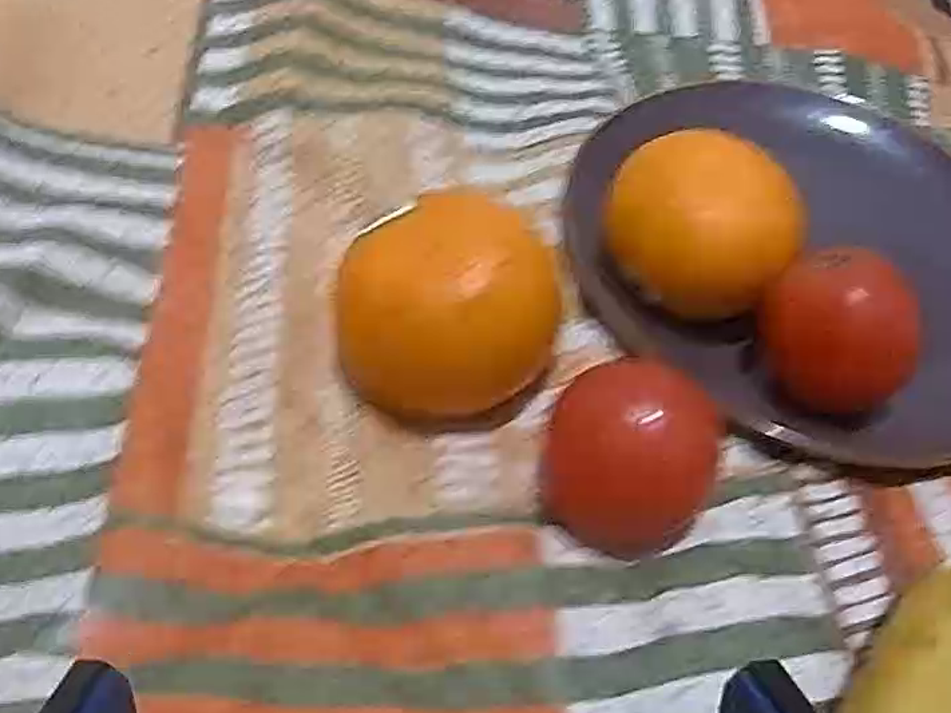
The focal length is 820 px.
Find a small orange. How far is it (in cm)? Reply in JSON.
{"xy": [446, 300], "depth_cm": 21.0}
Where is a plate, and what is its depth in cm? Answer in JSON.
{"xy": [878, 186], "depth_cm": 28.9}
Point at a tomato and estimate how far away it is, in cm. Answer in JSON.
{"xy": [840, 312], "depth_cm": 20.5}
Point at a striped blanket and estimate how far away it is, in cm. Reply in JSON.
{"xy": [15, 415], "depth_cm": 22.1}
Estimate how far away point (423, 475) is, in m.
0.222
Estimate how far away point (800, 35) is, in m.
0.392
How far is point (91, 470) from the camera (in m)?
0.214
